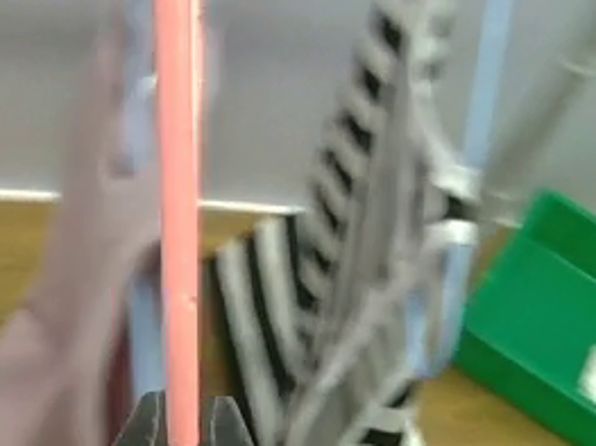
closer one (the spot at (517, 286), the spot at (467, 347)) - The spot at (467, 347)
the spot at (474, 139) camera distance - 88.5 cm
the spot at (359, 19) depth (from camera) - 75.8 cm
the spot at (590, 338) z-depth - 89.8 cm
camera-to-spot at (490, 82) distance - 84.3 cm
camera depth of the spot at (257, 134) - 82.9 cm
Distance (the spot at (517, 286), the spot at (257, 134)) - 31.2 cm
